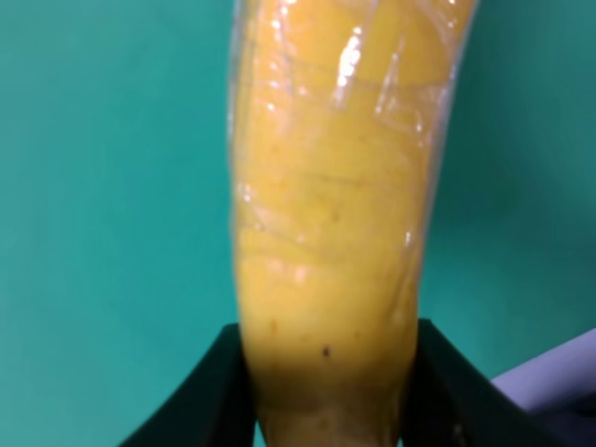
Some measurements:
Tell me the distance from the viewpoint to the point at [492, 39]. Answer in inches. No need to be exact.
From where the picture was taken, the point at [492, 39] is about 12in away.
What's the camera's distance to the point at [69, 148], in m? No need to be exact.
In camera coordinates, the point at [69, 148] has a depth of 0.29m.
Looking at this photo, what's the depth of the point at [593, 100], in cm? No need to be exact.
From the lens, the point at [593, 100] is about 33cm away.
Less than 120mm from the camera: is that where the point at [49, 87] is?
Nope.
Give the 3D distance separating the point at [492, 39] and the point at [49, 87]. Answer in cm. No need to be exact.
As the crow flies, the point at [492, 39] to the point at [49, 87] is 23cm.
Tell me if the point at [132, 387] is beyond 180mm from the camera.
Yep.
